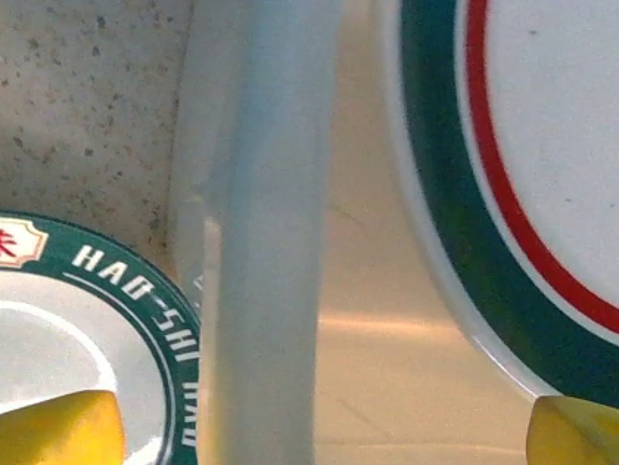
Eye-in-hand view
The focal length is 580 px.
Input: Let me know the depth of the point at (182, 16).
Output: Roughly 237 millimetres.
Input: Which has more distance from the camera: the point at (173, 228) or the point at (431, 406)?
Output: I think the point at (431, 406).
Input: how far away is the point at (375, 247) from the camera in this shot
Output: 275 millimetres, roughly.
Input: does the point at (50, 132) sit closer to the lens than the point at (249, 53) does
Output: no
Input: What is the direct line distance between the point at (83, 288) and the point at (50, 132)?
Output: I'd say 62 millimetres.
Input: How far into the scene is the point at (83, 288), counting from the camera?
Output: Approximately 220 millimetres.
Input: what's the real distance the point at (431, 406) to the point at (375, 247)
Output: Roughly 90 millimetres in a straight line.
